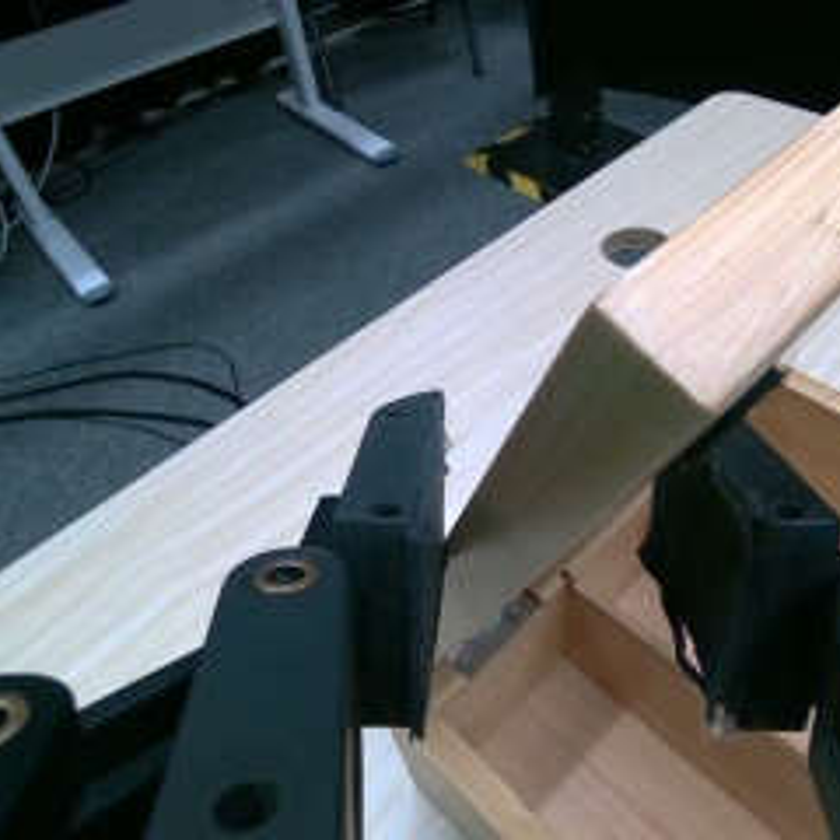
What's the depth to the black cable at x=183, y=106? around 220.1 cm
